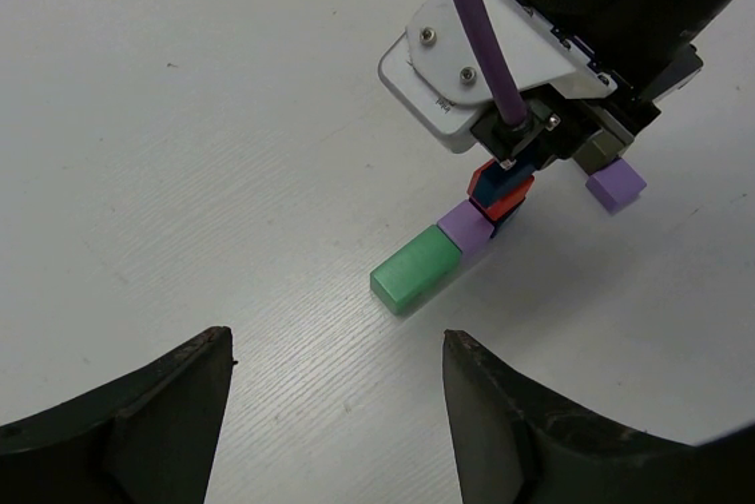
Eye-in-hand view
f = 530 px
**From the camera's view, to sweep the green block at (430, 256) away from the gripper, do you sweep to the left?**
no

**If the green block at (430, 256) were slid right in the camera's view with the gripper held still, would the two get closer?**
no

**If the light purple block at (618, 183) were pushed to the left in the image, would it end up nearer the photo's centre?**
yes

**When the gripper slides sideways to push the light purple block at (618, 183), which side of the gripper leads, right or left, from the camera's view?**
right

